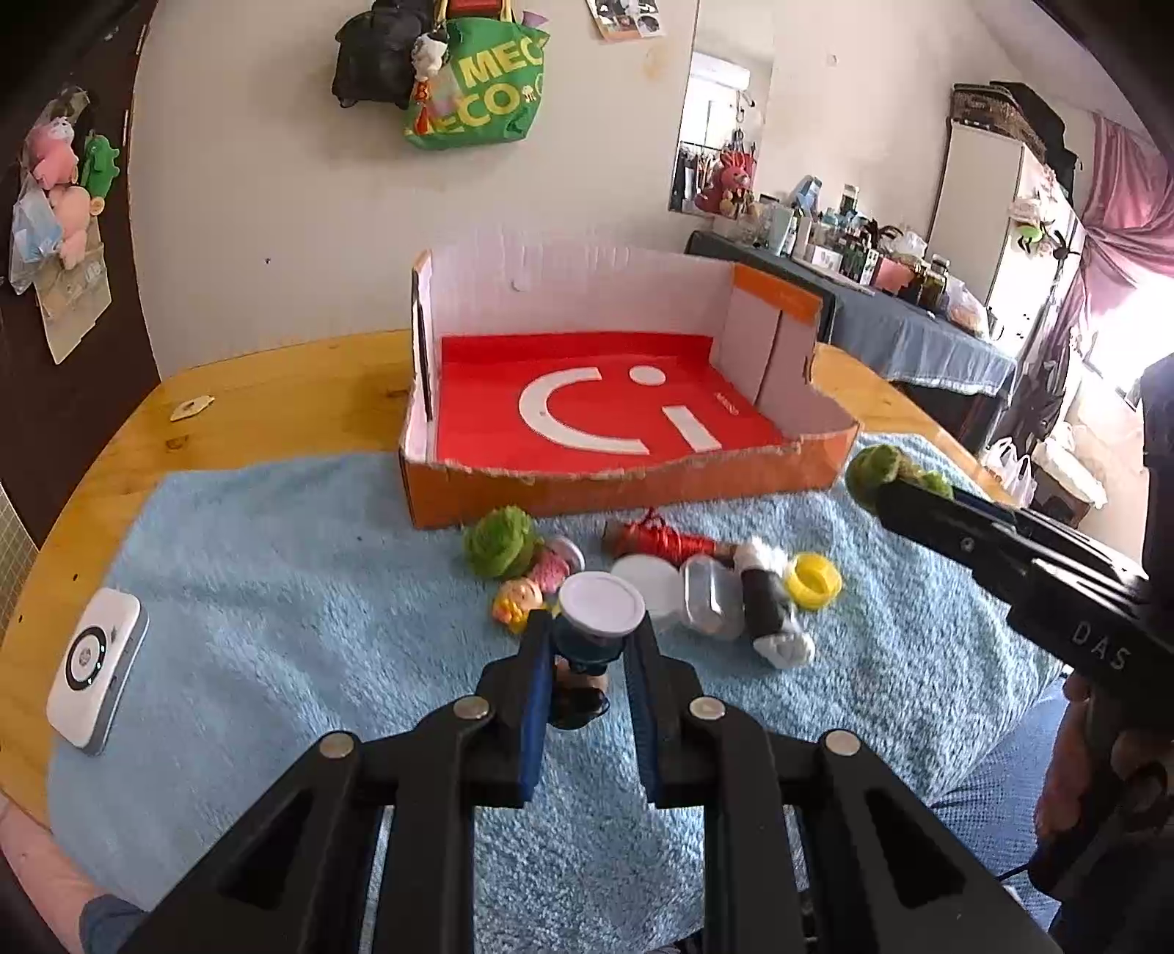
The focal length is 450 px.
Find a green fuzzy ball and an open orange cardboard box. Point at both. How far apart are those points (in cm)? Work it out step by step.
Green fuzzy ball: at (502, 539), depth ≈ 19.4 cm
Open orange cardboard box: at (624, 484), depth ≈ 22.7 cm
Difference across the image ≈ 6.1 cm
Depth difference = 22.7 − 19.4 = 3.3 cm
Distance = √(difference across the image² + depth difference²) = √(6.1² + 3.3²) = 6.9 cm
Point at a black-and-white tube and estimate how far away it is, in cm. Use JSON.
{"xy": [767, 609], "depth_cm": 18.0}
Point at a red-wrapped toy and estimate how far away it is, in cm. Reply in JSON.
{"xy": [664, 543], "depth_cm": 21.8}
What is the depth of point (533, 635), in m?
0.10
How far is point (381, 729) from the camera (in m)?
0.15
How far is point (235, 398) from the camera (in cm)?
33.3
